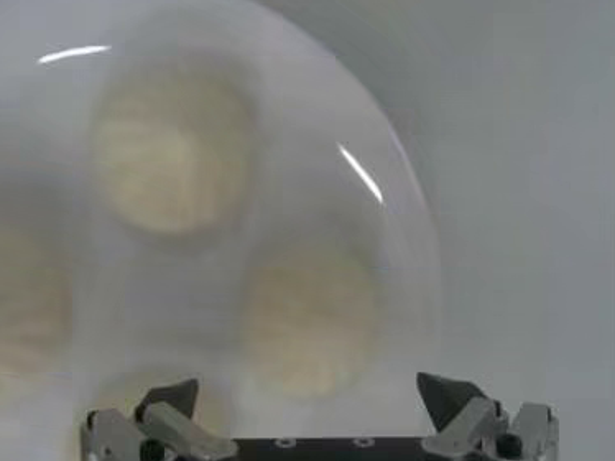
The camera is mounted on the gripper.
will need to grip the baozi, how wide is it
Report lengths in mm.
79
